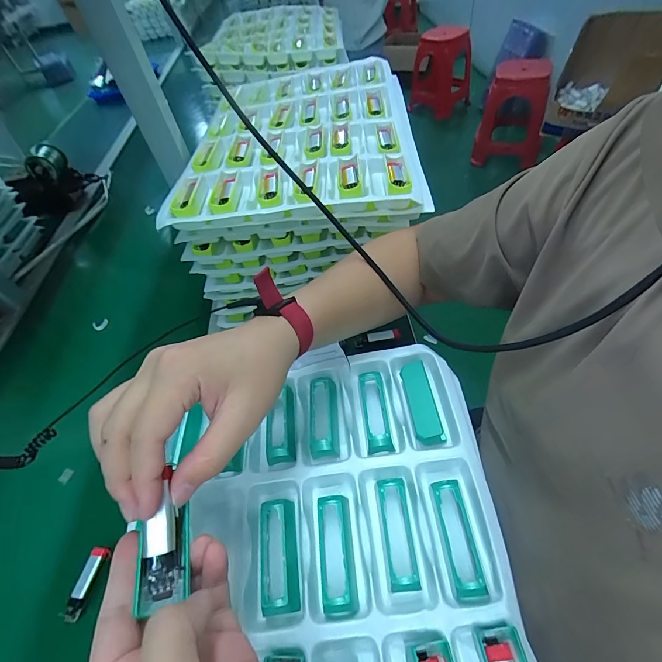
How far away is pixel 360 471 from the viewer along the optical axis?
0.32 meters

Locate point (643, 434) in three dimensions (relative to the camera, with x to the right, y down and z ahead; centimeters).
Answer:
(16.6, 5.5, 19.2)

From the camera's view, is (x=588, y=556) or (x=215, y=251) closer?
(x=588, y=556)

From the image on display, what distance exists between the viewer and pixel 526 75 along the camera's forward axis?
7.058 ft

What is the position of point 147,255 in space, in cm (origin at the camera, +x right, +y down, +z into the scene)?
(-62.3, -25.6, 122.1)

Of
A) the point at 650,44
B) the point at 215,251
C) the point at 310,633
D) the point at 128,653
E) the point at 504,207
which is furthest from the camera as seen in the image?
the point at 650,44

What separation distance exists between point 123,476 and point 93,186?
3.698ft

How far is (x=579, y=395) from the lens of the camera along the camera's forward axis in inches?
9.31

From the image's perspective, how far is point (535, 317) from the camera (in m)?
0.28

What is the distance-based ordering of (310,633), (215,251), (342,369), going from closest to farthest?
(310,633) → (342,369) → (215,251)

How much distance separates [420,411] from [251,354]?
0.602 ft

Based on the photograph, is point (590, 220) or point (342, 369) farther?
point (342, 369)

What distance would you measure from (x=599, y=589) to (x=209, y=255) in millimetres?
511

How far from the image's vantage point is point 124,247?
1154 mm

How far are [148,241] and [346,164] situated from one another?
0.95 meters

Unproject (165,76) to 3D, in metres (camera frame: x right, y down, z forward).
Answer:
(-0.928, -1.426, 2.018)

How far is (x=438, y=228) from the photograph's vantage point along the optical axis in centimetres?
37.6

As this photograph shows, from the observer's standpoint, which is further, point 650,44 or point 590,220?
point 650,44

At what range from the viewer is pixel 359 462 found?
0.32 m

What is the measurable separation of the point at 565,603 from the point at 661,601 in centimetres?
9.4

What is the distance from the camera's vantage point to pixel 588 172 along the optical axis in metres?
0.24

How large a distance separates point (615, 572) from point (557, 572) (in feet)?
0.21

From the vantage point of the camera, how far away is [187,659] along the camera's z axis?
0.501ft
